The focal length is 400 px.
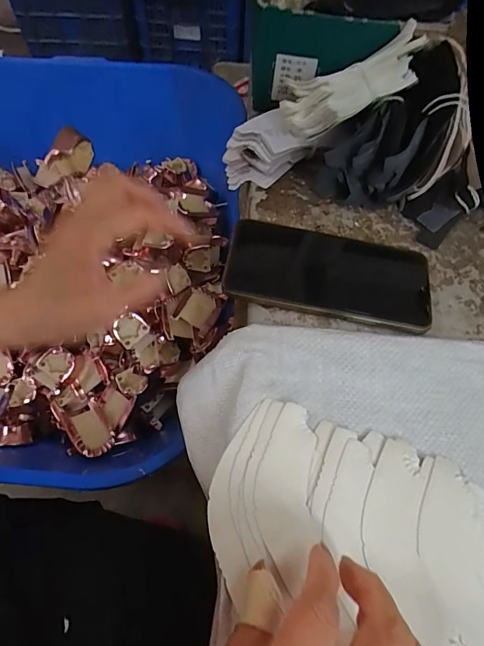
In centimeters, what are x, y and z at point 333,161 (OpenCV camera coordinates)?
(7.8, -13.8, 33.8)

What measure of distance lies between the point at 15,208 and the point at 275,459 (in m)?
0.53

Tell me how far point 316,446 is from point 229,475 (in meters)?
0.06

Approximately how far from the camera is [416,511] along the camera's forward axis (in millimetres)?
240

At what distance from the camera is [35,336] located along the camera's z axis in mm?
247

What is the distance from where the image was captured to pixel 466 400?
0.930 ft

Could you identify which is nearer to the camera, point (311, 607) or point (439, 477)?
point (311, 607)

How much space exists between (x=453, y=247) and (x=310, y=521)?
0.27m

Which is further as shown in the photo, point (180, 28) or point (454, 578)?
point (180, 28)

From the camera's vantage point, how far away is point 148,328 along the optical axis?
1.238 ft

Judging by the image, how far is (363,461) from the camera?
0.25 meters

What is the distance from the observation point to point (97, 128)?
0.78 m

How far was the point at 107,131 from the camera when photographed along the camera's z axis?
79.2 cm

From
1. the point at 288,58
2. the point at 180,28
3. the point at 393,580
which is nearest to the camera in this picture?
the point at 393,580

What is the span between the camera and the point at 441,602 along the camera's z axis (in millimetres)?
214

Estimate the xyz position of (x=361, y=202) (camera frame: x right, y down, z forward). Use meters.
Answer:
(0.113, -0.114, 0.375)

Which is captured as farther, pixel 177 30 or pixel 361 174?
pixel 177 30

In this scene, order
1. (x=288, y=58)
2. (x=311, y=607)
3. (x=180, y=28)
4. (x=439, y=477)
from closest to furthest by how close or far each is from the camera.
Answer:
(x=311, y=607) → (x=439, y=477) → (x=288, y=58) → (x=180, y=28)

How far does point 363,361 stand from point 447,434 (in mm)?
73

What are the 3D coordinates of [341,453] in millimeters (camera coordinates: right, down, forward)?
(63, 83, 253)

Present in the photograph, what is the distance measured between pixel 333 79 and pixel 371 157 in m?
0.07

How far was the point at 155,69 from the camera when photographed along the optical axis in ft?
2.03

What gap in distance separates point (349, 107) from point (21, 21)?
6.002 ft
